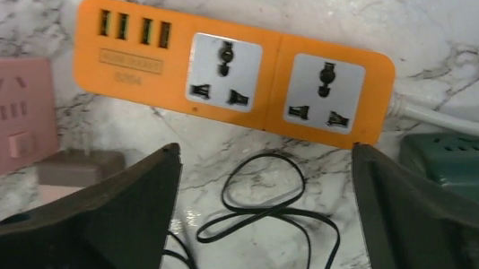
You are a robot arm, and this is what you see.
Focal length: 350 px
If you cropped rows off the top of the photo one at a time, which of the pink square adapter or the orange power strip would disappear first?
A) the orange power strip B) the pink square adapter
A)
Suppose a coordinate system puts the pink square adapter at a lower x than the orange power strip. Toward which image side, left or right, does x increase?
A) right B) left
A)
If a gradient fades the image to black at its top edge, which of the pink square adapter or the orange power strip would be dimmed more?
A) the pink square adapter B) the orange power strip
B)
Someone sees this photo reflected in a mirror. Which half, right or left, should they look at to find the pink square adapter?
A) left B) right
B)
